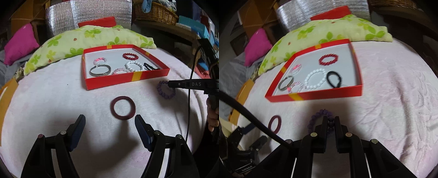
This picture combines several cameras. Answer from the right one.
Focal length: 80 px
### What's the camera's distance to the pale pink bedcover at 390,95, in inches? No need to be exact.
5 inches

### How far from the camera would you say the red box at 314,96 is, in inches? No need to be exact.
7 inches

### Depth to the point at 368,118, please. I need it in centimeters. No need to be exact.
13 centimeters

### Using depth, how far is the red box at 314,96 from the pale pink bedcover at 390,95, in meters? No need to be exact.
0.15 meters

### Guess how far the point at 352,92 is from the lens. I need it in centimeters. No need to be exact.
15 centimeters

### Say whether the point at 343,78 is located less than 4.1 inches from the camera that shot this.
no

